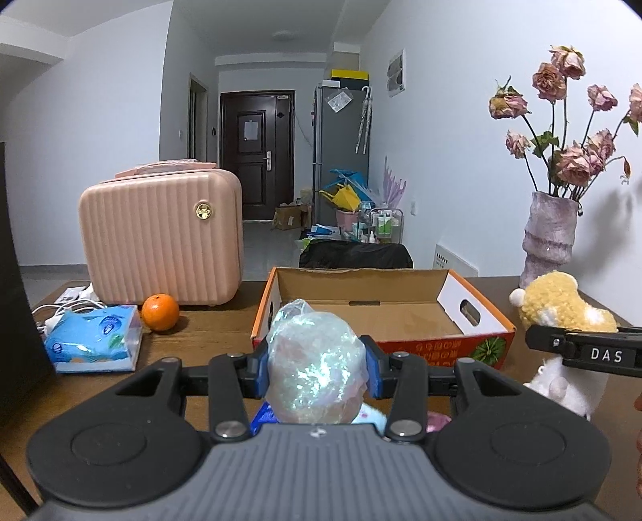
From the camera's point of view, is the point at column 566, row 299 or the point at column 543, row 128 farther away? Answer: point at column 543, row 128
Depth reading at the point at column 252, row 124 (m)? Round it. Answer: 4.22
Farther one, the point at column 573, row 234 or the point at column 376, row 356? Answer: point at column 573, row 234
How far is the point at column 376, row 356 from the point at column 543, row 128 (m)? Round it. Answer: 1.05
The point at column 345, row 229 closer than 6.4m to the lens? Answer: Yes
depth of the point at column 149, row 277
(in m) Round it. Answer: 0.46
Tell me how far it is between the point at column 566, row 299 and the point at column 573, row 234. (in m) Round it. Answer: 0.52
